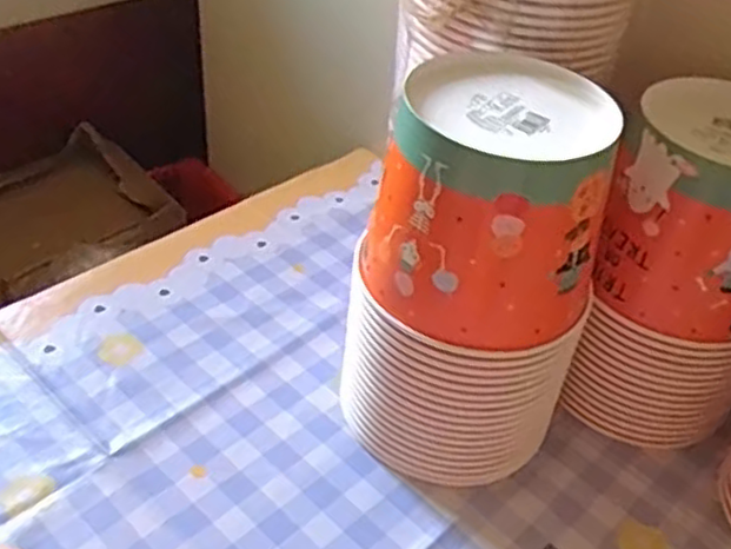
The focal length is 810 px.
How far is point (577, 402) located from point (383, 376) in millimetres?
172

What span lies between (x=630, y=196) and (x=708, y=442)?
238mm

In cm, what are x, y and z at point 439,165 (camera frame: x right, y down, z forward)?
(4.2, -6.2, 46.3)

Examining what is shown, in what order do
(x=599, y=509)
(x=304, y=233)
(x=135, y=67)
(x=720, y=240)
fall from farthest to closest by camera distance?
1. (x=135, y=67)
2. (x=304, y=233)
3. (x=599, y=509)
4. (x=720, y=240)

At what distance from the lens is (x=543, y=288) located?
49.4 centimetres

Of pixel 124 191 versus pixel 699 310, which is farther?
pixel 124 191

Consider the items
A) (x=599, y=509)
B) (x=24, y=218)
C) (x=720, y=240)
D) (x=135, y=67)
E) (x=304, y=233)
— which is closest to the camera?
(x=720, y=240)

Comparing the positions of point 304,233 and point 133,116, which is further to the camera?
point 133,116

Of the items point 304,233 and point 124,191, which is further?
point 124,191

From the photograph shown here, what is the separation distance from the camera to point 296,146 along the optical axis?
1479mm

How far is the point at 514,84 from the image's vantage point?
523 millimetres

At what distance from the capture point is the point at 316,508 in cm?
57.4

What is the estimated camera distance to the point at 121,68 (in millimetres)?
1202

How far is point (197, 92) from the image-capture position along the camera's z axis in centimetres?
131.7

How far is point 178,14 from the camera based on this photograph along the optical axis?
1193mm

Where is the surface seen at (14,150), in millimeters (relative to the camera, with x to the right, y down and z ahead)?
(-505, -179, 1179)

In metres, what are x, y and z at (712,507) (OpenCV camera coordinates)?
(0.259, 0.174, 0.604)

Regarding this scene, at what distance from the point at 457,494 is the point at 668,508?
0.158 m

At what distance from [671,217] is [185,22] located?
0.888m

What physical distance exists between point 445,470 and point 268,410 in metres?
0.147

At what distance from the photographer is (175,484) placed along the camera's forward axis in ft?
1.890

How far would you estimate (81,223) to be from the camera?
1.087 meters

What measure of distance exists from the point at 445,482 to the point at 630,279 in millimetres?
198
